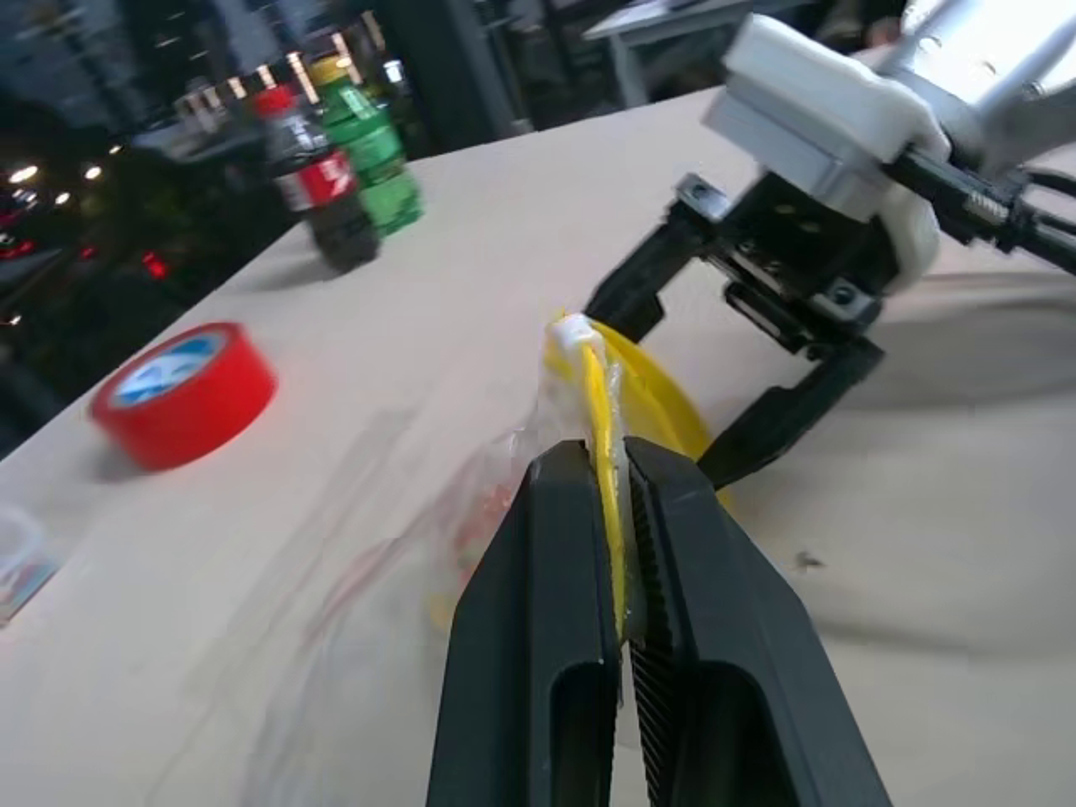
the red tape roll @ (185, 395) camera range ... 15 inches.
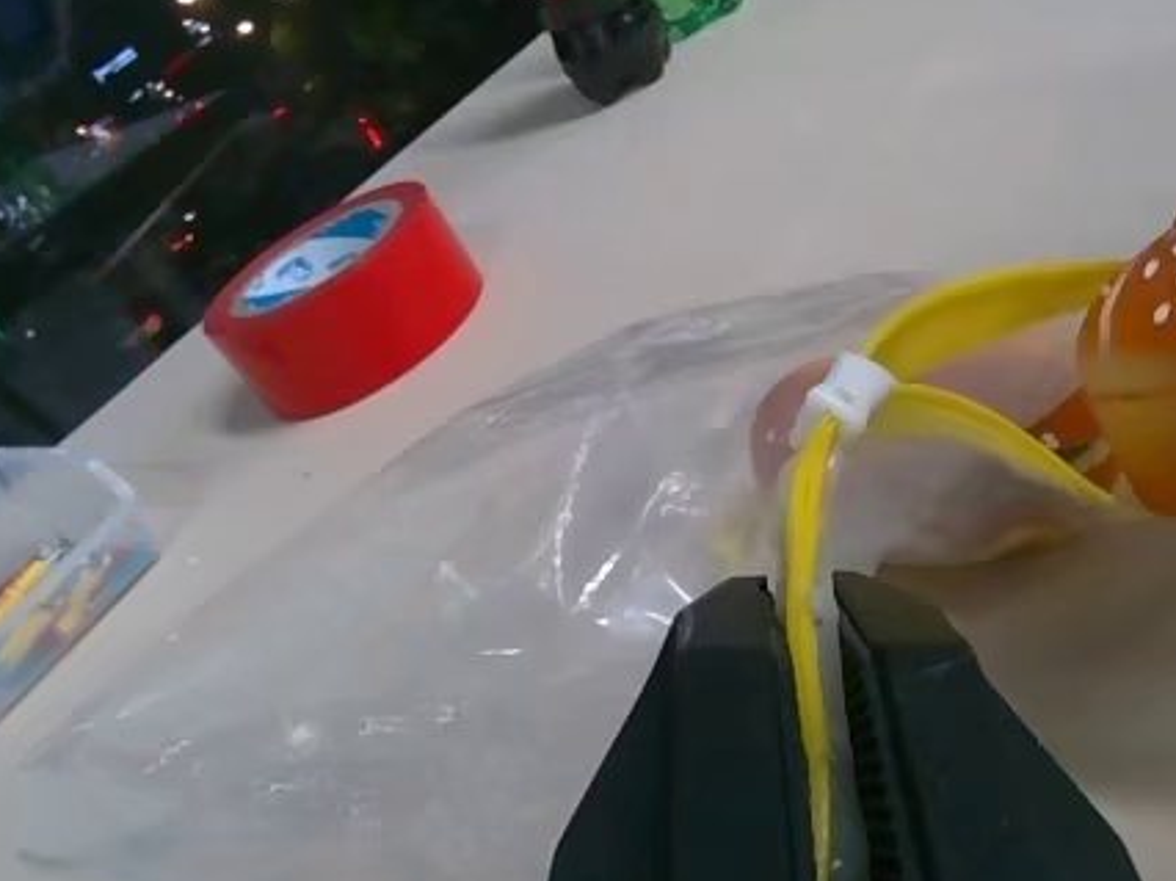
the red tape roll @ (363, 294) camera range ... 16 inches.
